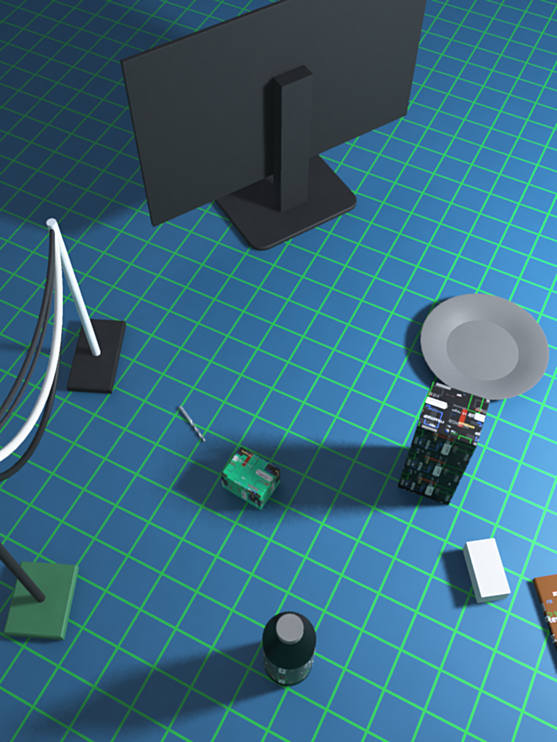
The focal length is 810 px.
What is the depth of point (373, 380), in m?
1.259
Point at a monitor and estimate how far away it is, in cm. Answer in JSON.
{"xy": [269, 109], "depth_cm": 125.8}
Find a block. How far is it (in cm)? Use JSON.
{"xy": [486, 570], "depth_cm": 107.3}
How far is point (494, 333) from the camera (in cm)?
130.1
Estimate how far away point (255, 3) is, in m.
1.761
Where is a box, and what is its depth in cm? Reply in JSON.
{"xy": [250, 477], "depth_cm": 112.3}
